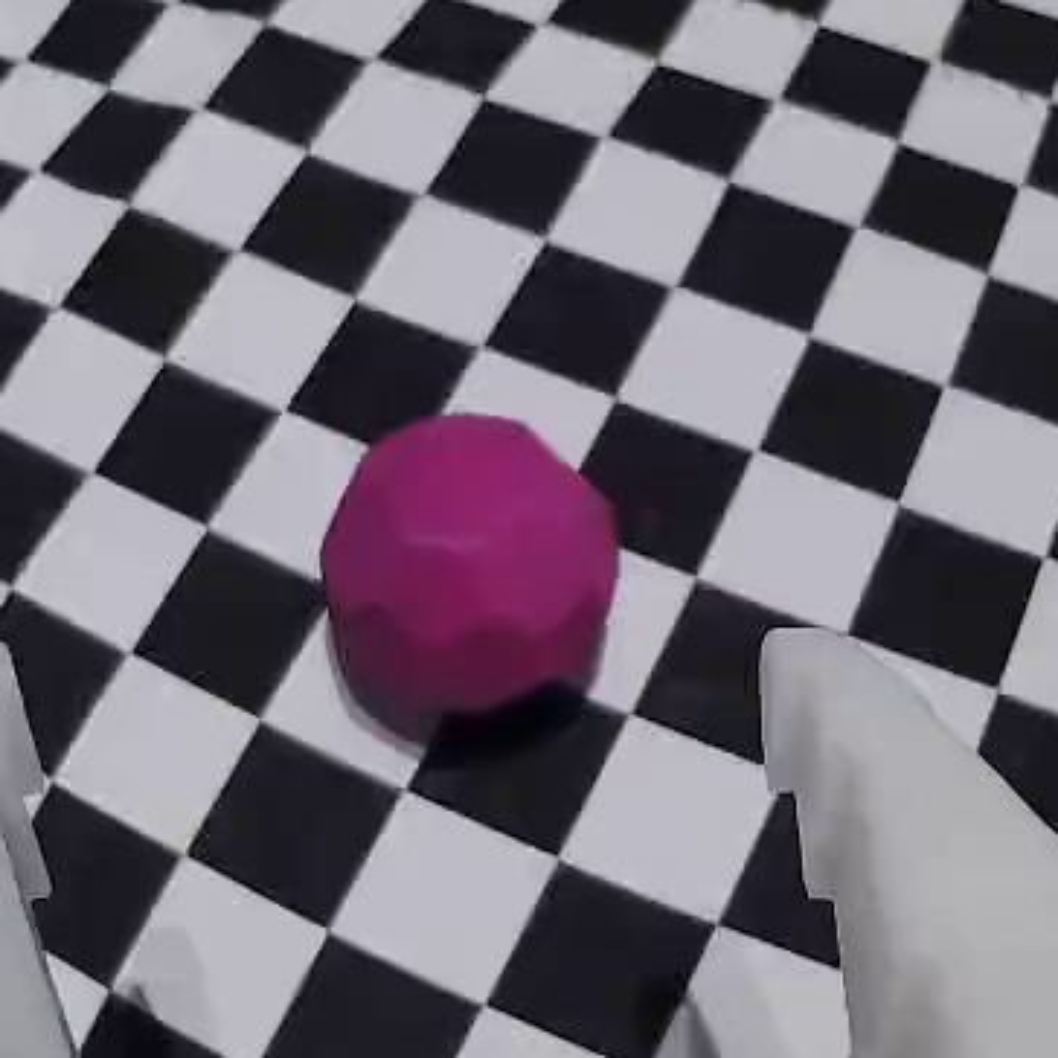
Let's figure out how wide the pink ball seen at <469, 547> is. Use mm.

32 millimeters

